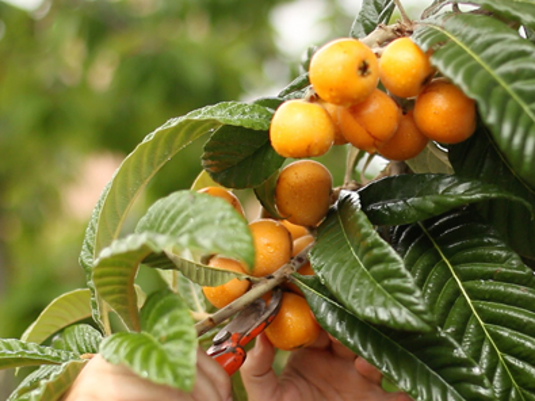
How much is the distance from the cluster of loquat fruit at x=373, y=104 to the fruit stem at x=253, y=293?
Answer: My estimate is 0.139 metres.
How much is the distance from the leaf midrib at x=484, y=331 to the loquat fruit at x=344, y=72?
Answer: My estimate is 0.170 metres.
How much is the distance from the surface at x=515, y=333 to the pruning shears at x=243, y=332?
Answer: My estimate is 0.164 metres.
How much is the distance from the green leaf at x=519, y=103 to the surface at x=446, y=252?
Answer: My estimate is 0.136 metres.
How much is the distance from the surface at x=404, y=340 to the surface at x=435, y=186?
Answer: My estimate is 0.092 metres.
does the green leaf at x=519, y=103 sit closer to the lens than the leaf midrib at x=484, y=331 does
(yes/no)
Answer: Yes
